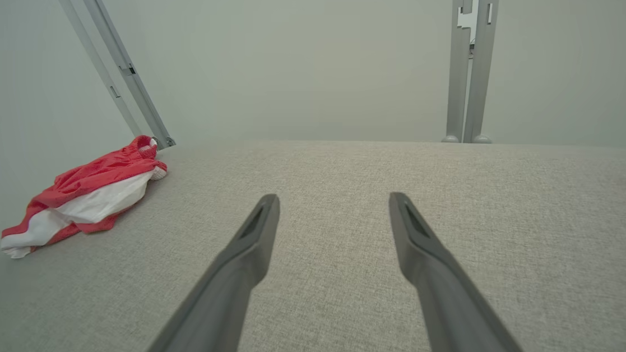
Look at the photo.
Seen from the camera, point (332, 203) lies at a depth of 28.6 centimetres.
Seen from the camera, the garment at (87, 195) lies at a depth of 33.0 centimetres.
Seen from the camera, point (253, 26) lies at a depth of 69.1 centimetres.
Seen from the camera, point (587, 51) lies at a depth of 45.3 centimetres.
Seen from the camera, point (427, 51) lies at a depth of 56.5 centimetres.
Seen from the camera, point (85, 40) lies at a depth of 77.1 centimetres.
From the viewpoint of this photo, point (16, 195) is 65.5 centimetres away.
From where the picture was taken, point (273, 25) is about 66.9 centimetres away.
